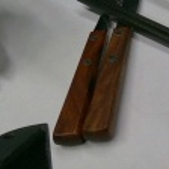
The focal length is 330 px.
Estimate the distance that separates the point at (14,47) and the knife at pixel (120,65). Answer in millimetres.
108 millimeters
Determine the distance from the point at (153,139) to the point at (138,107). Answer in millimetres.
27 millimeters
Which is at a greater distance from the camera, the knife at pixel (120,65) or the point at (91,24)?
the point at (91,24)
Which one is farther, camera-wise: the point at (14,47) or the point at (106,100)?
the point at (14,47)
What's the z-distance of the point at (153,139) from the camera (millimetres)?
172 millimeters
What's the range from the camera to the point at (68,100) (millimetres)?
201 millimeters
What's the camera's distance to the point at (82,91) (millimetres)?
203 millimeters
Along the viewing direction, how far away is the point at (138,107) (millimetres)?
193 millimeters
